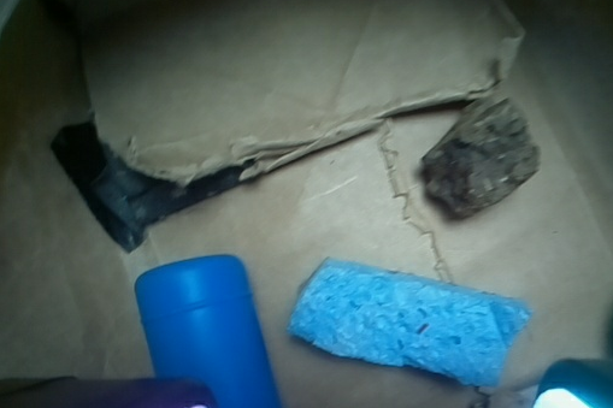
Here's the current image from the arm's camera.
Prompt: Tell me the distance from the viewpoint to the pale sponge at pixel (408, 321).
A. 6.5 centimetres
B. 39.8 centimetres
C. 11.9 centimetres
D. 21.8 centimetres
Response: C

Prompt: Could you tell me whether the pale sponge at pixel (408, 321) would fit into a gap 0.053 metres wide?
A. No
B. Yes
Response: B

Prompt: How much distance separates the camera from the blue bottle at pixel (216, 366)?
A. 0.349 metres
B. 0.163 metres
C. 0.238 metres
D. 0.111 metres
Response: D

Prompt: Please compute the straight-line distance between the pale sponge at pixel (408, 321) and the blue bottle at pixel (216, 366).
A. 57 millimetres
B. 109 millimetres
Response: A

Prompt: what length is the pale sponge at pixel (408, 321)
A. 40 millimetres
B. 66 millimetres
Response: B

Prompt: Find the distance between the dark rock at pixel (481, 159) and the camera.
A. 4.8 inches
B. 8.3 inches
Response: A

